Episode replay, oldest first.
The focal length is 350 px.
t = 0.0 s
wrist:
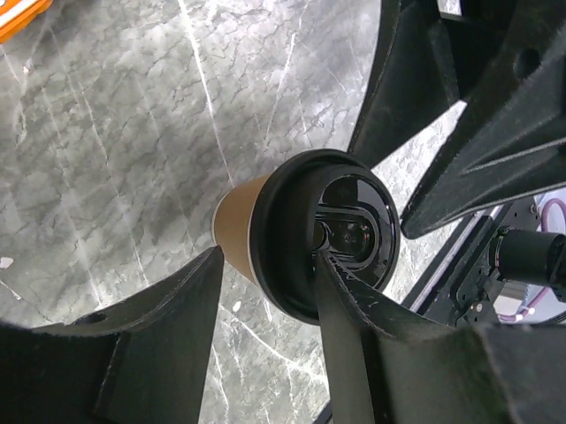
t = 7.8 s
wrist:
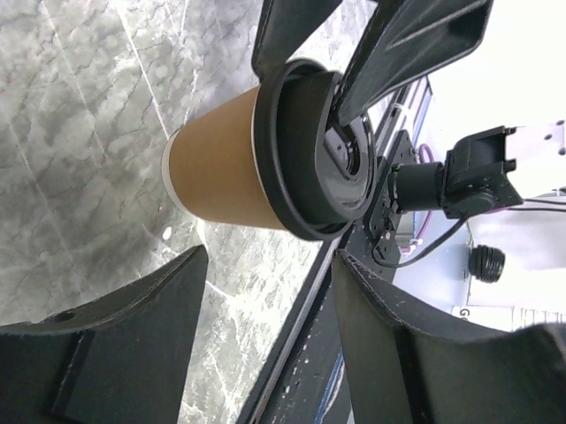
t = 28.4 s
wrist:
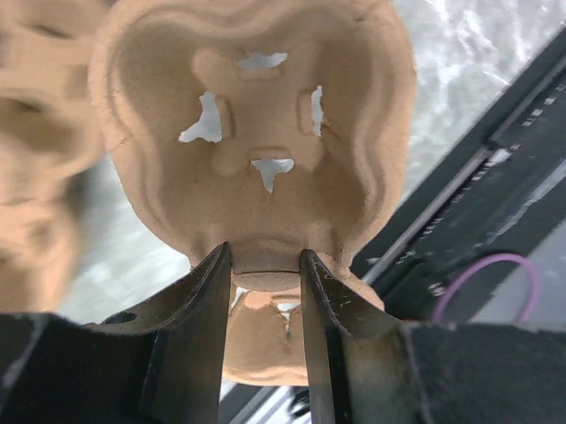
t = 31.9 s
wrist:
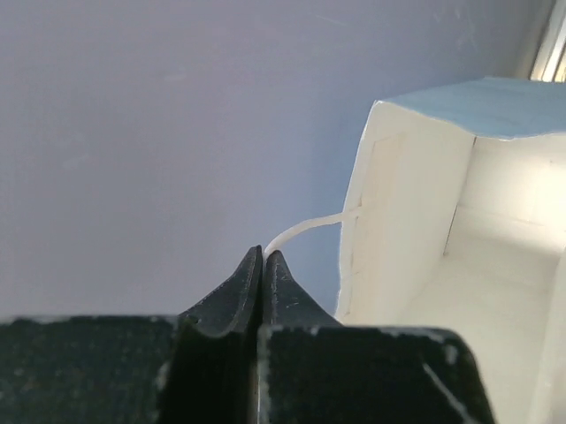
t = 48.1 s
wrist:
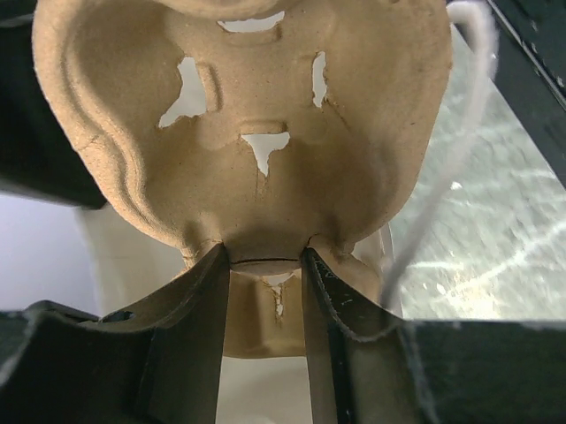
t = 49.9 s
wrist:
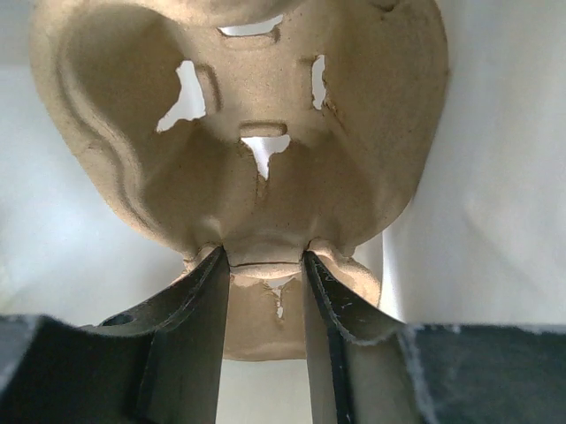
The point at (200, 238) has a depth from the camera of 14 cm.
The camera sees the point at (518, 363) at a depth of 3 cm.
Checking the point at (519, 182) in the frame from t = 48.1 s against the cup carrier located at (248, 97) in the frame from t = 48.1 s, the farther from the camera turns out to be the point at (519, 182) in the frame from t = 48.1 s.
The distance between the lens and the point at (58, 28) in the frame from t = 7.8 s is 17 cm.
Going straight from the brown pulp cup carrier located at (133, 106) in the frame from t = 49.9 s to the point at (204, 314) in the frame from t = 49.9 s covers 7 cm.
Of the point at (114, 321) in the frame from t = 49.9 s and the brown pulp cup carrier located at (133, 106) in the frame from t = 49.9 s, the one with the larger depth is the brown pulp cup carrier located at (133, 106) in the frame from t = 49.9 s.
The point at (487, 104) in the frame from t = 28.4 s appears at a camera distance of 29 cm.
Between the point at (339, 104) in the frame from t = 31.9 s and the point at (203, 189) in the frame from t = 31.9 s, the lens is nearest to the point at (203, 189) in the frame from t = 31.9 s.
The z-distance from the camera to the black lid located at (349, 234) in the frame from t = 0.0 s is 17 cm.
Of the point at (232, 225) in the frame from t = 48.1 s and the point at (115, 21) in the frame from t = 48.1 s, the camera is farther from the point at (232, 225) in the frame from t = 48.1 s.
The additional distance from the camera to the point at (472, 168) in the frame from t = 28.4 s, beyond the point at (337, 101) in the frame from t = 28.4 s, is 18 cm.
